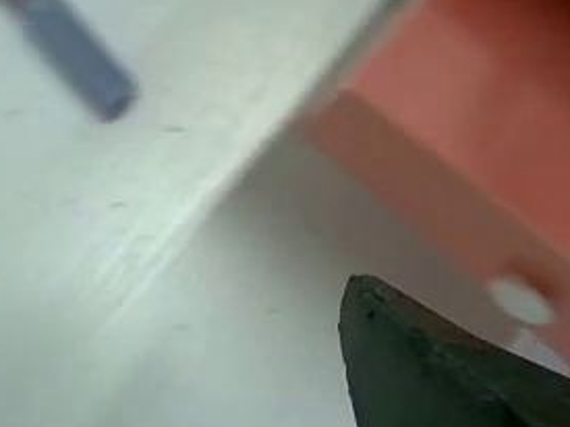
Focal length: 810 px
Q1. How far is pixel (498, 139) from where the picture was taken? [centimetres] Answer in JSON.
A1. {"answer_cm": 32.3}

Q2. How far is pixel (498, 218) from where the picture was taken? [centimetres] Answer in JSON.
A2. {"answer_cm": 26.9}

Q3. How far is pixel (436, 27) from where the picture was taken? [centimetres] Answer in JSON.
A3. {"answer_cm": 32.4}

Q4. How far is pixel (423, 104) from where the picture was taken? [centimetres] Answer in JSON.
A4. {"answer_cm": 31.8}

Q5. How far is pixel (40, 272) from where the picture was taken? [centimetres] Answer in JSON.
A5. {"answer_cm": 34.0}

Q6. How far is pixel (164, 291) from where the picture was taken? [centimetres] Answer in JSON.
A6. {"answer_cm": 35.4}

